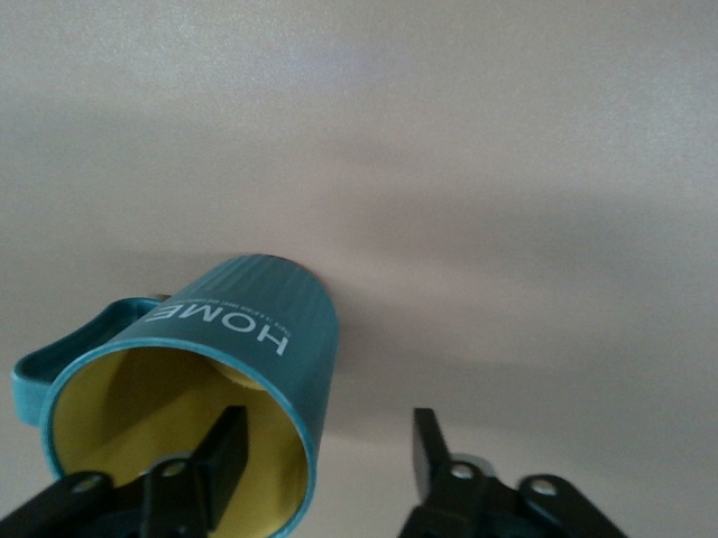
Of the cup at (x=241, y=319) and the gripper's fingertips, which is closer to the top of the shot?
The cup at (x=241, y=319).
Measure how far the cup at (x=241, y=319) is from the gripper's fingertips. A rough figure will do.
Roughly 6 centimeters.
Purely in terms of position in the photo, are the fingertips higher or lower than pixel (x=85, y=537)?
Higher.
